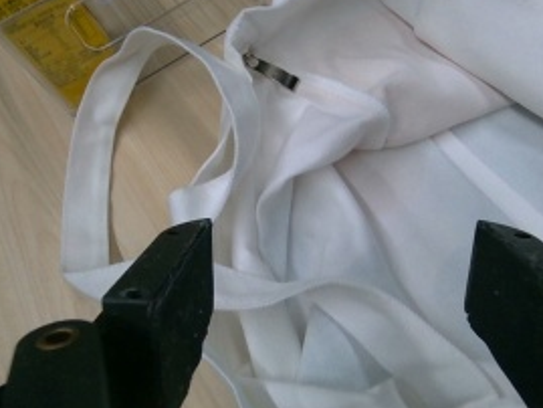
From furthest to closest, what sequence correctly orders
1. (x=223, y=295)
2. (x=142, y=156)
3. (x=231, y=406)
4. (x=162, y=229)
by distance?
(x=142, y=156)
(x=162, y=229)
(x=231, y=406)
(x=223, y=295)

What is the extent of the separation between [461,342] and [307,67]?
6.54 inches

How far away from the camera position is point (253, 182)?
21.1 centimetres

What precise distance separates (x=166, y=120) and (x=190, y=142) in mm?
25

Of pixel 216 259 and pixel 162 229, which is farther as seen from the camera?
pixel 162 229

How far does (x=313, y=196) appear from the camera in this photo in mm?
224

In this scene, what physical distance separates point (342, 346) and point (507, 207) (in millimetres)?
115

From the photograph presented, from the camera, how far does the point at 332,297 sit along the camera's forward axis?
0.18 m

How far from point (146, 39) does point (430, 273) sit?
20.0 centimetres

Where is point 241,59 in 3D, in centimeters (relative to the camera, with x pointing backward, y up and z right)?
(-21.8, 7.1, -1.4)

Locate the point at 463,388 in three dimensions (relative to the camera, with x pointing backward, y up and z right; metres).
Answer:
(-0.145, -0.064, 0.066)

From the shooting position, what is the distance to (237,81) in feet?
0.69

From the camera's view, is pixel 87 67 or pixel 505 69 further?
pixel 87 67

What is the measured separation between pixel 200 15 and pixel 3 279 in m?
0.21

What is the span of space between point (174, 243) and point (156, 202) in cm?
17.7

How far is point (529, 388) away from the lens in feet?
0.24

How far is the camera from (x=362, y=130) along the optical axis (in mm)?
214

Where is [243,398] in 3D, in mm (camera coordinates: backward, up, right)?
(-166, -74, -11)

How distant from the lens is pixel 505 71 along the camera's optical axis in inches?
8.84

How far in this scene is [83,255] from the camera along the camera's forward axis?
9.47 inches

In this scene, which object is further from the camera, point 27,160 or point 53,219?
point 27,160

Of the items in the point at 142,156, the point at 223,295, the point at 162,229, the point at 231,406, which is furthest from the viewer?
the point at 142,156

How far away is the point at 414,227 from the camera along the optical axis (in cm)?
22.5
